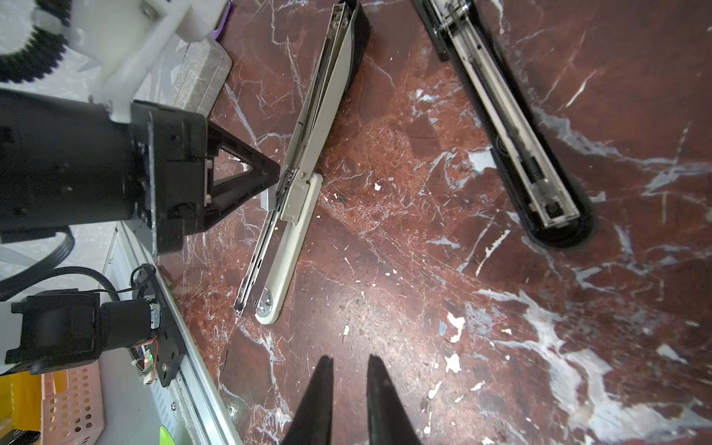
1. Scanning upward from the bottom edge of the image, which of the cream stapler at pixel (x=298, y=200) or the grey block at pixel (x=200, y=72) do you hit first?
The cream stapler.
2. Scanning the image column by column from right to left, which do you reach first, the cream stapler at pixel (x=298, y=200) or the black stapler at pixel (x=513, y=127)?
The black stapler.
3. Using only one horizontal arrow key, which one, right or left, walks a crosshair from the black stapler at pixel (x=513, y=127) onto the cream stapler at pixel (x=298, y=200)?
Left.
4. If the cream stapler at pixel (x=298, y=200) gets picked up only if it is not farther from the camera than the black stapler at pixel (x=513, y=127), does the cream stapler at pixel (x=298, y=200) get picked up?
No.
